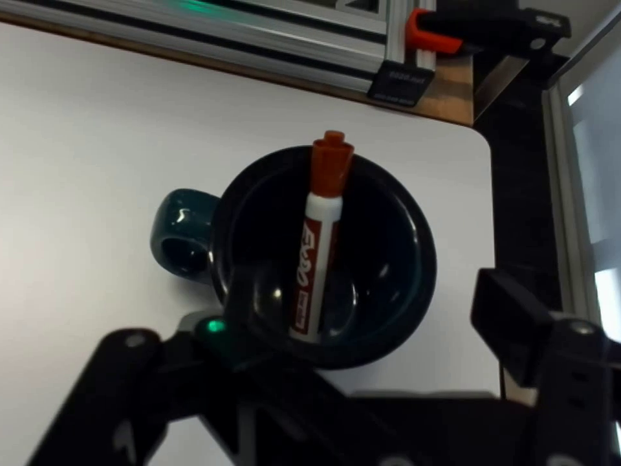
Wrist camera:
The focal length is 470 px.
The extra depth of the red-handled clamp at pixel (x=434, y=35) over the marker at pixel (x=319, y=253) is 0.109 m.
The range from the camera to pixel (x=206, y=120) is 0.325 m.
The z-distance from the camera to pixel (x=592, y=294) is 1.188 m.
Of the two, pixel (x=317, y=32) and pixel (x=398, y=298), the farther is pixel (x=317, y=32).
Out of pixel (x=228, y=98) and pixel (x=248, y=345), closest to the camera is pixel (x=248, y=345).
